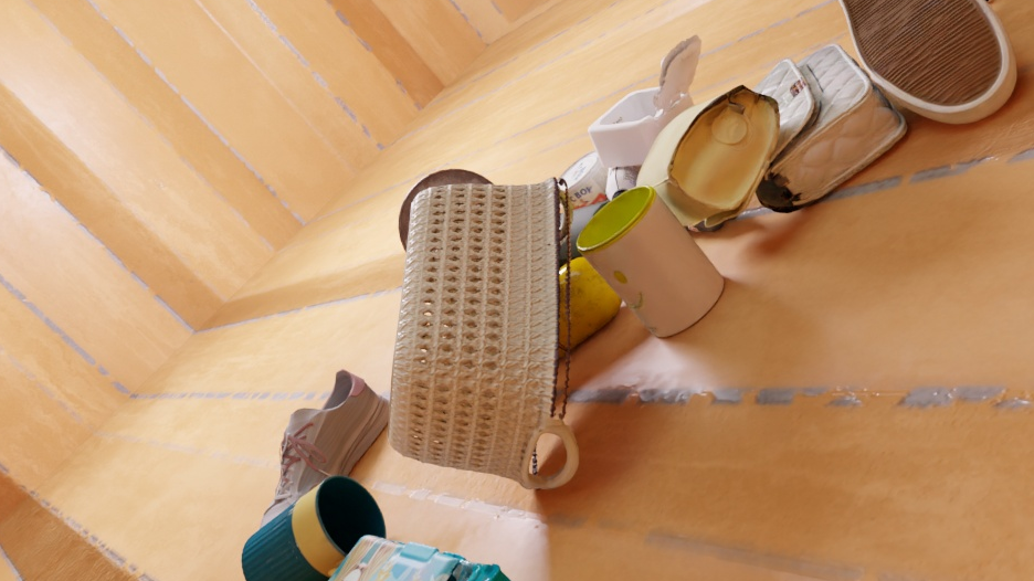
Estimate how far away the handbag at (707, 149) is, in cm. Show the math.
Opposite edges: (772, 98), (672, 212)
Real size across the line of sight ≈ 13.1 cm
Size in pixels = √((772 − 672)² + (212 − 98)²) = 152 px
Focal length ≈ 1010 px
Depth = focal length × real size / size in pixels = 1010 × 13.1 / 152 = 87.0 cm
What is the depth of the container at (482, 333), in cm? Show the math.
Opposite edges: (484, 182), (490, 475)
Real size across the line of sight ≈ 23.6 cm
Size in pixels = √((490 − 484)² + (475 − 182)²) = 293 px
Depth = focal length × real size / size in pixels = 1010 × 23.6 / 293 = 81.4 cm
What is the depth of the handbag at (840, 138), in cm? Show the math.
Opposite edges: (757, 197), (880, 90)
Real size across the line of sight ≈ 15.0 cm
Size in pixels = √((880 − 757)² + (197 − 90)²) = 163 px
Depth = focal length × real size / size in pixels = 1010 × 15.0 / 163 = 92.9 cm
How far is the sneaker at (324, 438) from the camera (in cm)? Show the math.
Opposite edges: (376, 392), (261, 523)
Real size across the line of sight ≈ 19.1 cm
Size in pixels = √((376 − 261)² + (523 − 392)²) = 174 px
Depth = focal length × real size / size in pixels = 1010 × 19.1 / 174 = 110.9 cm
